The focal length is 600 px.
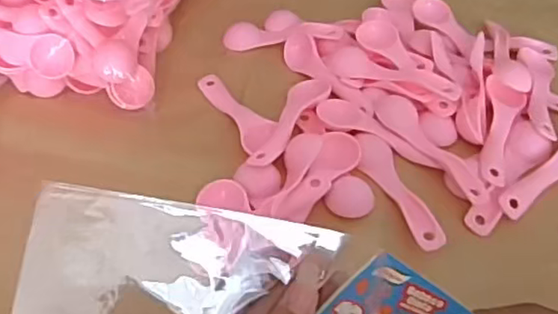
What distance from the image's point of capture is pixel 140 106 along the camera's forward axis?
49.9 cm

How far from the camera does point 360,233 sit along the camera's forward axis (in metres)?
0.44

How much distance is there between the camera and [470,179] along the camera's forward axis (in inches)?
17.54

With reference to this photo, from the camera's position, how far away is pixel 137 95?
49.5 centimetres

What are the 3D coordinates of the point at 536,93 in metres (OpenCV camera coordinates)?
(0.214, -0.053, 0.497)

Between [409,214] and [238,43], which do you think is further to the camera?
[238,43]

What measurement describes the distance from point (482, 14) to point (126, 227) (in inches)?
17.80

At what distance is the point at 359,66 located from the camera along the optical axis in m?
0.51

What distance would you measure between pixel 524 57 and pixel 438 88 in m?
0.11

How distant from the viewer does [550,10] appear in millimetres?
599

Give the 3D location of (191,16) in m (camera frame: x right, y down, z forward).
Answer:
(-0.086, -0.138, 0.578)

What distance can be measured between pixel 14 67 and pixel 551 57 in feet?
1.55

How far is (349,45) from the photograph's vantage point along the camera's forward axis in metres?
0.53

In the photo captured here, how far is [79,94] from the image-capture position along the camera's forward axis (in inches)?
20.27

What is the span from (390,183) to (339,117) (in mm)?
70

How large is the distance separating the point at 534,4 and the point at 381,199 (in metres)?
0.31

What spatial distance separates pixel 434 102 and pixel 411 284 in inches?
9.34

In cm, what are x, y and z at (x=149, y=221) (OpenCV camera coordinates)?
(-6.1, 3.0, 28.6)

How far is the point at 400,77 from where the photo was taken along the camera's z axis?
0.49 m
